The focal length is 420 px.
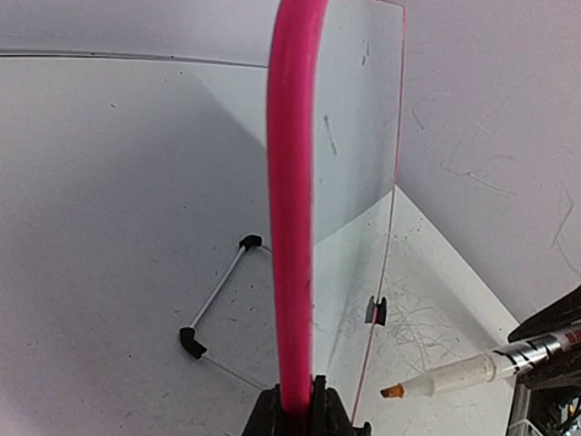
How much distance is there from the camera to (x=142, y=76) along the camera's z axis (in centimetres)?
51.1

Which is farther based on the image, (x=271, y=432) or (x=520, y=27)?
(x=520, y=27)

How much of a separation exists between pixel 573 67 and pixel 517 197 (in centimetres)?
25.4

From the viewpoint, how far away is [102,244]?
0.315 meters

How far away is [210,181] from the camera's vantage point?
0.452m

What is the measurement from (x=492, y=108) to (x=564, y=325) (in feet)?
2.142

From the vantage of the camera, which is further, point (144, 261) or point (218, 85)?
point (218, 85)

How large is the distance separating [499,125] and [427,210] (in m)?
0.210

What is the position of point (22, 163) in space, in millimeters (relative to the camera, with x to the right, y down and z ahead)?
(-234, -44, 311)

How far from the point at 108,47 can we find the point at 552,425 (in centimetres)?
83.6

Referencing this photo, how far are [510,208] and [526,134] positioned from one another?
0.452ft

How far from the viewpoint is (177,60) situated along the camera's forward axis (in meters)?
0.621

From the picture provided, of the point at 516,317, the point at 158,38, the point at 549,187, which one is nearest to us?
the point at 158,38

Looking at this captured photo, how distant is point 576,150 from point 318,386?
0.720 m

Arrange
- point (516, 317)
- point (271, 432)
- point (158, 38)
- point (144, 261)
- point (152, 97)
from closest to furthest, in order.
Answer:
point (271, 432)
point (144, 261)
point (152, 97)
point (158, 38)
point (516, 317)

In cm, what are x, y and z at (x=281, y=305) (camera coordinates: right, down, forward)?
(-0.1, 1.4, 6.4)

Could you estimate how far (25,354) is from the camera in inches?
8.68

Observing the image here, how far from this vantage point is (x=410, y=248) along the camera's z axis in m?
0.621

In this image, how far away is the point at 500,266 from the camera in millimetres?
710

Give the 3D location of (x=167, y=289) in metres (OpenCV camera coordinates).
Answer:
(-0.099, 0.059, 0.325)

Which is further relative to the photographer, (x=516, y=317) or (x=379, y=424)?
(x=516, y=317)

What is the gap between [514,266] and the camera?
0.698 meters

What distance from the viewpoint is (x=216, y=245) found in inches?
15.43
